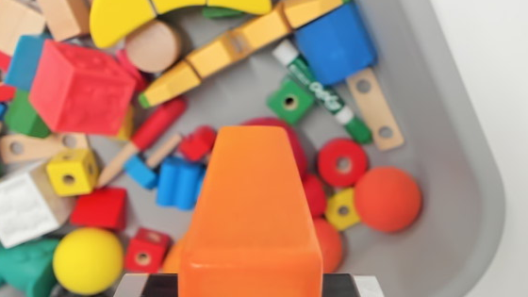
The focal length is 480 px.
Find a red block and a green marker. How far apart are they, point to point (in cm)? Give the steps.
Red block: at (99, 208), depth ≈ 45.2 cm
Green marker: at (286, 53), depth ≈ 42.2 cm
Difference across the image ≈ 22.4 cm
Depth difference = 45.2 - 42.2 = 3.0 cm
Straight-line distance = √(difference across the image² + depth difference²) = √(22.4² + 3.0²) = 22.6 cm
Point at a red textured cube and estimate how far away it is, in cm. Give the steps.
Pixel: (83, 90)
Opposite edges: (34, 79), (128, 104)
Apparent size = √((128 - 34)² + (104 - 79)²) = 97 px
Real size ≈ 7.6 cm
Distance from the camera = focal length × real size / apparent size = 480 × 7.6 / 97 = 37.6 cm
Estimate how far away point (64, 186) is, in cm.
43.6
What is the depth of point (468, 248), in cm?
38.1
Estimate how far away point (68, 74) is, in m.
0.359
